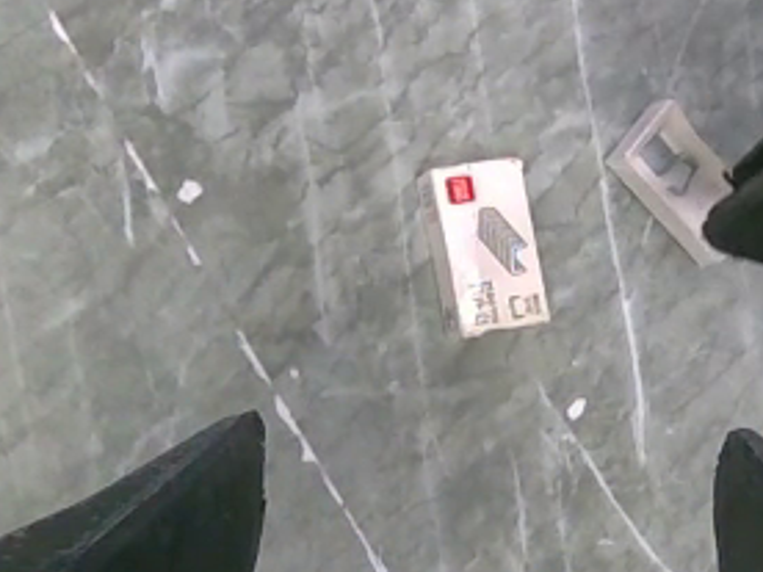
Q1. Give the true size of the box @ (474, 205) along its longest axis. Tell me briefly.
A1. The actual length of the box @ (474, 205) is close to 5.2 cm.

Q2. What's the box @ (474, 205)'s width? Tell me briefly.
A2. The real width of the box @ (474, 205) is roughly 3.3 cm.

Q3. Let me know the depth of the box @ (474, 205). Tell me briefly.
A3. The distance between the lens and the box @ (474, 205) is 33.5 cm.

